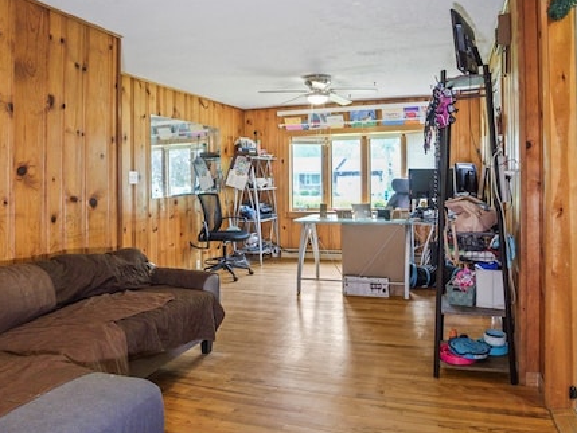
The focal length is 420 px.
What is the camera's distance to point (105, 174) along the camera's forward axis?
325cm

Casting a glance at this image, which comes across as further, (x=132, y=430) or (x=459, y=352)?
(x=459, y=352)

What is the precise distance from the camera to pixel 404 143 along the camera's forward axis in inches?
239

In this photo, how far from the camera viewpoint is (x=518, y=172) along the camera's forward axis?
227 cm

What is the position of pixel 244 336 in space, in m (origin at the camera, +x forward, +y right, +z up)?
(3.24, -0.33, -0.90)

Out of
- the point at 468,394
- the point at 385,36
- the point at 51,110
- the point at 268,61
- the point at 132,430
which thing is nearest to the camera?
the point at 132,430

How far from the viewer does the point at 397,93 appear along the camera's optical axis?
5656 millimetres

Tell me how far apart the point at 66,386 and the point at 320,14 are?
260 cm

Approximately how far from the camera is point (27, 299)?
2.27 metres

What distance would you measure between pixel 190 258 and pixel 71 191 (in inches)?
114

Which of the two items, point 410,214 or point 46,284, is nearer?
point 46,284

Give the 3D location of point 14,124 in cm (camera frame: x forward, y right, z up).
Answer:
(257, -163, 55)

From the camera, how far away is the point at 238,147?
643 cm

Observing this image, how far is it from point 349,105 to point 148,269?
4.16m

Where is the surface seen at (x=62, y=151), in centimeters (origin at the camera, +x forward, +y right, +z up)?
(290, -152, 45)

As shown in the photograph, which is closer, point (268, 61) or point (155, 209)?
point (268, 61)

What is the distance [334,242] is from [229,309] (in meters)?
2.82

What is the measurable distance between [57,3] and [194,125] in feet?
10.0

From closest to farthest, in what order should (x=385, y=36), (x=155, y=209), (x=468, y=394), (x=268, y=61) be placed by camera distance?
(x=468, y=394) < (x=385, y=36) < (x=268, y=61) < (x=155, y=209)

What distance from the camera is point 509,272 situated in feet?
7.82

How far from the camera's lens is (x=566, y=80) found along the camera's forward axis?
6.32 feet

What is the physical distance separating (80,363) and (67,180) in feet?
4.83

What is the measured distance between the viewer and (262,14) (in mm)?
2859
